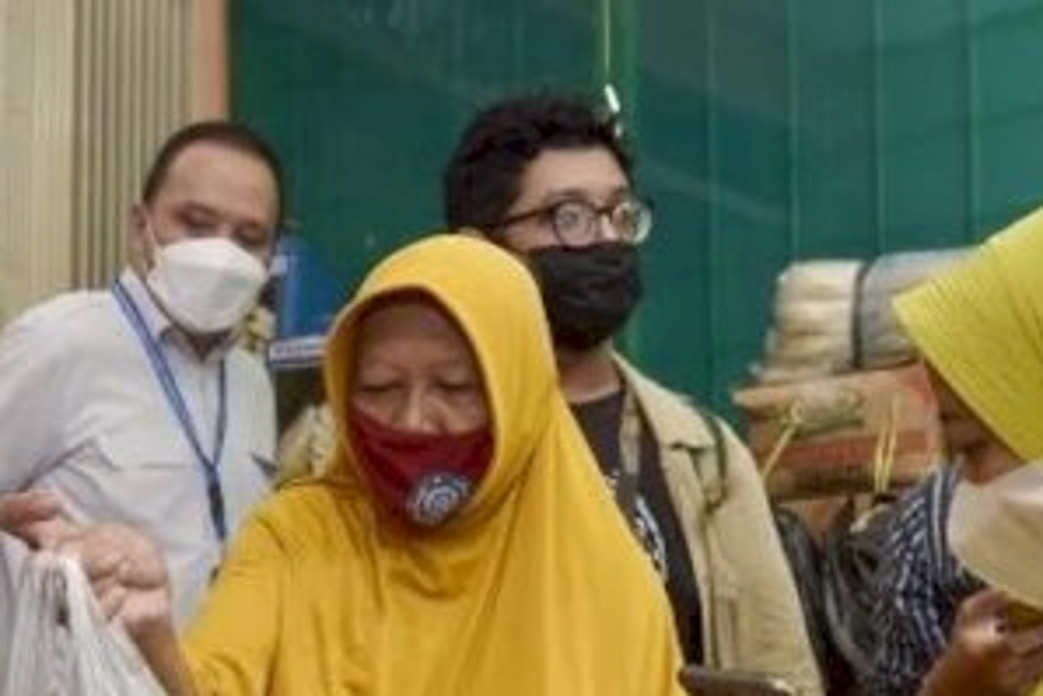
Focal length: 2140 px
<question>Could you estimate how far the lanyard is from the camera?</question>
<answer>2.00m</answer>
